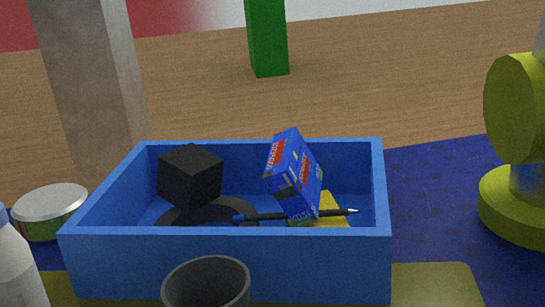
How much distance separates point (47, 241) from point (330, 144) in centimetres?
34.3

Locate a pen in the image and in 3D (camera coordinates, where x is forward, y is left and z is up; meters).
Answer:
(284,215), at (0.531, -0.013, -0.066)

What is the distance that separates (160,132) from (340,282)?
227.8 cm

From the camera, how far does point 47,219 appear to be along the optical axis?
0.578 m

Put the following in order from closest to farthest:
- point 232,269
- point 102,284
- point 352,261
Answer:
1. point 232,269
2. point 352,261
3. point 102,284

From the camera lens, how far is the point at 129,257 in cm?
46.7

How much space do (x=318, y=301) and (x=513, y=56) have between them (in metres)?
0.294

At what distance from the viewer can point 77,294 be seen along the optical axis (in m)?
0.497

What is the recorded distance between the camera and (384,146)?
224.5 cm

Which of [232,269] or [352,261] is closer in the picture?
[232,269]

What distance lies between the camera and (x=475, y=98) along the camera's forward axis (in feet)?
8.774

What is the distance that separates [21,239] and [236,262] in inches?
6.87

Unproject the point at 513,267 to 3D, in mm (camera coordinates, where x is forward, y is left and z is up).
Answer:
(475, -233, -111)

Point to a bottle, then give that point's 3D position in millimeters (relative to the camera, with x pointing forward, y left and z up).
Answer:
(8, 277), at (404, 205, -96)

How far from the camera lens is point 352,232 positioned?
0.424 meters

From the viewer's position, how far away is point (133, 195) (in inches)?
23.44

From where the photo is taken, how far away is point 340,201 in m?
0.605

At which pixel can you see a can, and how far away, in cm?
(46, 210), 58.9 cm

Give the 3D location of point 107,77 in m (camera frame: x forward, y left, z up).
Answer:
(1.584, 0.508, 0.234)

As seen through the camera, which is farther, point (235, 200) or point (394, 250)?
point (235, 200)
